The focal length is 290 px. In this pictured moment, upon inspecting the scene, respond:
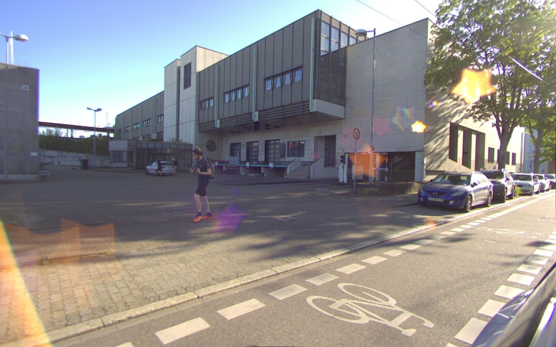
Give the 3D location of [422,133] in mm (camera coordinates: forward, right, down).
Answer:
(20449, 10505, -2510)

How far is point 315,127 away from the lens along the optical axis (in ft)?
92.3

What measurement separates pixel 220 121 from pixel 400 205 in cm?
2716

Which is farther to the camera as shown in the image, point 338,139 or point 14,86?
point 338,139

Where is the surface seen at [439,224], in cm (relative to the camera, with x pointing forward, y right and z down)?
(834, 479, 151)

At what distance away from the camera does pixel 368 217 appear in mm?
8589

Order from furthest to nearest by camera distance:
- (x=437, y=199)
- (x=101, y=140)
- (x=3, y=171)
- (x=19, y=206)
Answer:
(x=101, y=140) → (x=3, y=171) → (x=437, y=199) → (x=19, y=206)

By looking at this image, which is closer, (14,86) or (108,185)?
(108,185)

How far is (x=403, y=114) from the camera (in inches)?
846

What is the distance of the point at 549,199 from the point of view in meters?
15.7

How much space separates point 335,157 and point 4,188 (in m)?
21.9

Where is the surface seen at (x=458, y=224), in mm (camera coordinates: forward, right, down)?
(8267, 5299, 1495)

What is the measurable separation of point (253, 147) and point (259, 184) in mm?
18581

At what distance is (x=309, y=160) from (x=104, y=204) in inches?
841

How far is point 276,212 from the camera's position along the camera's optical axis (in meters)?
8.62

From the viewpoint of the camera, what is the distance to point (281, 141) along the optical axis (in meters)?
32.0

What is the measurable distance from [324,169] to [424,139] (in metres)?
7.99

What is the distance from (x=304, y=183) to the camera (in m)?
19.7

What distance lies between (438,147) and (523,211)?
460 inches

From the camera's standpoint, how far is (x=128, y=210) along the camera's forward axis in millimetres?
8116

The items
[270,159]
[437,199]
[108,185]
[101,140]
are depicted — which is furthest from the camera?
[101,140]

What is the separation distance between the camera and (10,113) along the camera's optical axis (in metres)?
17.1

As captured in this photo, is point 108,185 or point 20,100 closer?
point 108,185
